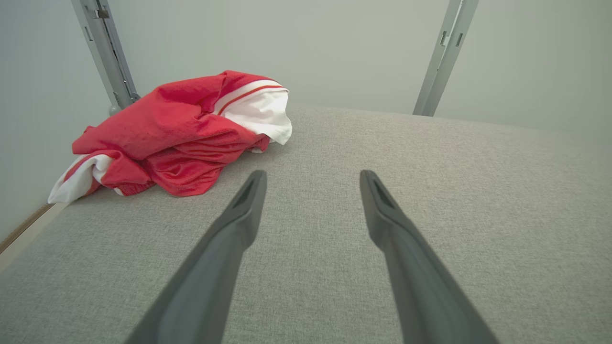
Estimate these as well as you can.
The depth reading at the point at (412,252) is 6.5 centimetres.
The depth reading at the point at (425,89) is 74.0 centimetres.
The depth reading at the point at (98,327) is 16.5 centimetres.
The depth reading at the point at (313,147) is 34.2 centimetres.
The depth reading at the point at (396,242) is 7.0 centimetres.
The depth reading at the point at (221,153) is 25.9 centimetres.
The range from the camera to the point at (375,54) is 69.1 centimetres.
